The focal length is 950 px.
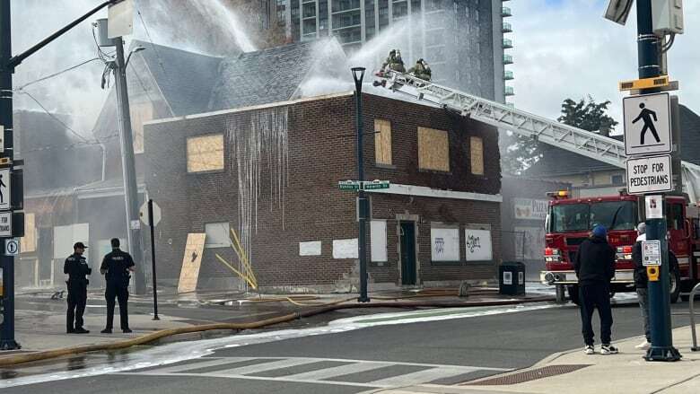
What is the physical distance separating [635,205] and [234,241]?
54.9 feet

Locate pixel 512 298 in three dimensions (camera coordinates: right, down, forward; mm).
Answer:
(4597, 2862, 26906)

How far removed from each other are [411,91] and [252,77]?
26.7 ft

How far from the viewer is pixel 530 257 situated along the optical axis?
47906 mm

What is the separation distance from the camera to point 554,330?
16.4m

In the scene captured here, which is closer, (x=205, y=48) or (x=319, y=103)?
(x=319, y=103)

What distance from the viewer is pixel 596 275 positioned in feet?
41.4

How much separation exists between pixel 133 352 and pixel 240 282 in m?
18.5

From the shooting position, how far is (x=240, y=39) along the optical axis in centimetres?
6009

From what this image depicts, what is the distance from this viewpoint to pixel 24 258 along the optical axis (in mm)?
43469

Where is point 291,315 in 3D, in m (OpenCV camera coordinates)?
(-1.29, 2.61, 20.97)

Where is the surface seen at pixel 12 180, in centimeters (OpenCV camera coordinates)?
(-556, -27, 1568)

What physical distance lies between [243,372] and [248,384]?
119 centimetres

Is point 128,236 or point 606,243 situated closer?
point 606,243

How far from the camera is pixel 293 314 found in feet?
69.5

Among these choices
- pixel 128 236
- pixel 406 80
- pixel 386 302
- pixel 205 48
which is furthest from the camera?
pixel 205 48

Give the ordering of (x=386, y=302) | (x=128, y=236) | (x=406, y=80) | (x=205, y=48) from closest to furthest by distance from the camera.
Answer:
1. (x=386, y=302)
2. (x=128, y=236)
3. (x=406, y=80)
4. (x=205, y=48)

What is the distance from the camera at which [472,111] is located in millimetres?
36406

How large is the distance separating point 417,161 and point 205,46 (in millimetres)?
23173

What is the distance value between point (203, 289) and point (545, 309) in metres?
16.0

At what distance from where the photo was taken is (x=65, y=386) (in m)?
11.5

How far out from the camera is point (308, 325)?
20.1 metres

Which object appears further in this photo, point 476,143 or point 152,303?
point 476,143
